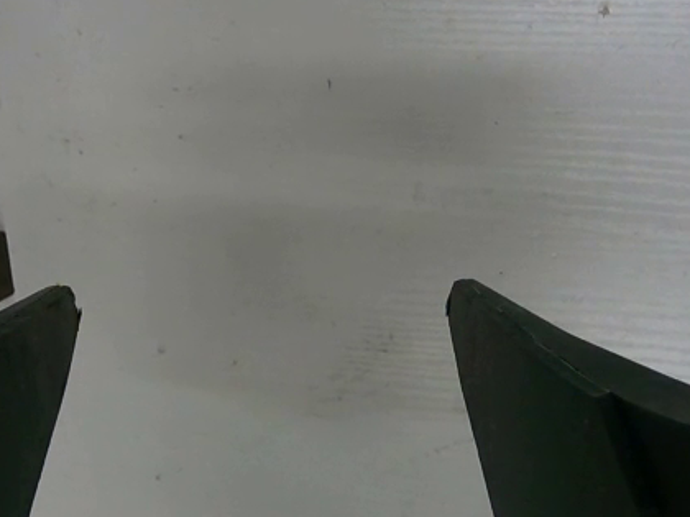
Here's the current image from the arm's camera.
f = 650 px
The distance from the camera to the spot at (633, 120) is 8.0 inches.
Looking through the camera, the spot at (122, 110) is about 9.3 inches away.
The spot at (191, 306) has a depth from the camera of 10.1 inches.
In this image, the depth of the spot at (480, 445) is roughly 5.2 inches.
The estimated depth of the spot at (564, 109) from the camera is 8.1 inches.
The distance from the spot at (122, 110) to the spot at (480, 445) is 7.0 inches.
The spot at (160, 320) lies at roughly 10.3 inches from the camera.
